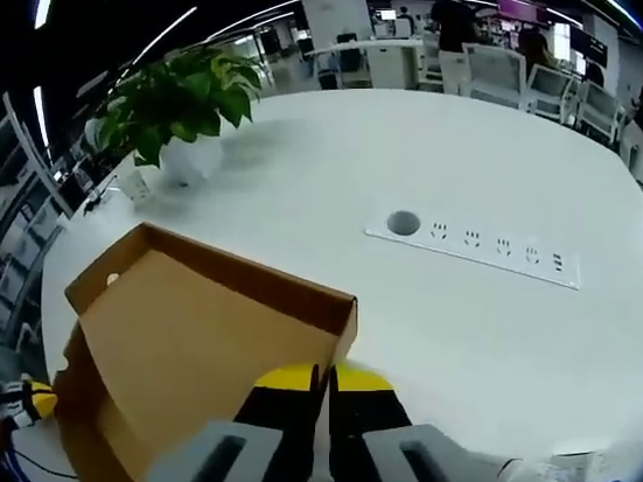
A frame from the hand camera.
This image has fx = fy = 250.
Compute the depth of the socket strip at 486,255 in camera coordinates.
9.2 inches
distance camera the raised lid at 194,346
6.4 inches
If I drew a straight line from the raised lid at 194,346 to the socket strip at 486,255, how long would it be?
11.9 inches
Distance from camera to the spot at pixel 424,175: does it exceed 7.1 inches?
yes
From where this photo was taken, how far away is the spot at pixel 308,330?
6.5 inches
Is the distance from the camera to the spot at pixel 177,204 smaller than the distance from the camera to the spot at pixel 203,249?
no
Taking the spot at pixel 511,383 as the reference, how far behind it is the spot at pixel 378,218 in depth?
6.4 inches
Checking: how far is the spot at pixel 434,300 from my camera right now?
8.6 inches
